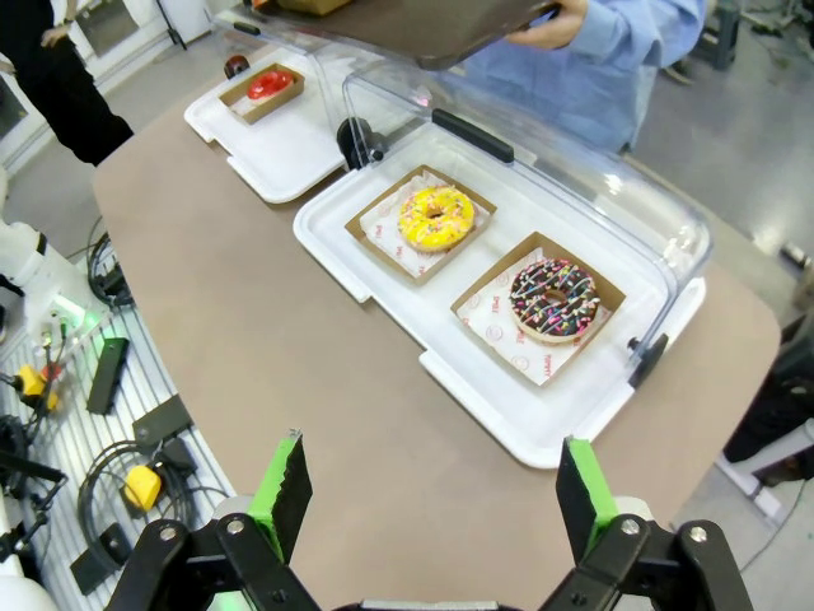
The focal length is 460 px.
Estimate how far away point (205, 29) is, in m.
3.260
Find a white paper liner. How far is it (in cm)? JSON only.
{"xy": [487, 315], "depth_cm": 49.8}
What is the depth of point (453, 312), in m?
0.488
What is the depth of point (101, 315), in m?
0.804
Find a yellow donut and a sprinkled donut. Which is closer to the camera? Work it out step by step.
Yellow donut: at (436, 217), depth ~ 55.2 cm
Sprinkled donut: at (555, 299), depth ~ 45.6 cm
Comparison: 45.6 < 55.2
Answer: sprinkled donut
